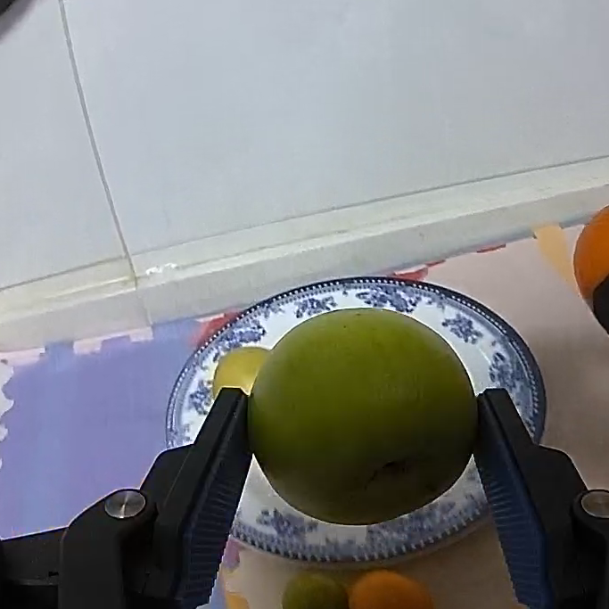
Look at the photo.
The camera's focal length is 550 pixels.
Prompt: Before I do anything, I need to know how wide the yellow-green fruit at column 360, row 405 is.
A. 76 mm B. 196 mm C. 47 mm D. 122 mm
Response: C.

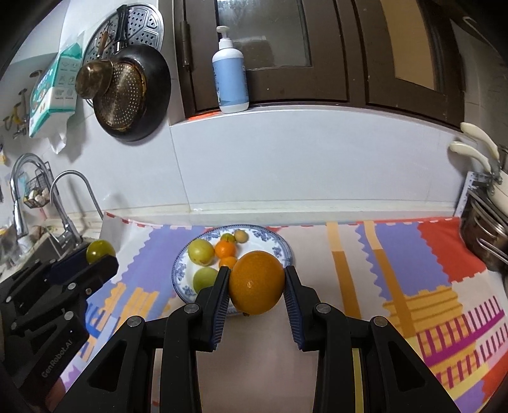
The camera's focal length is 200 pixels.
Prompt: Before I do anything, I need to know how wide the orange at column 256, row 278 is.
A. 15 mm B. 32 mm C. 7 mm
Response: B.

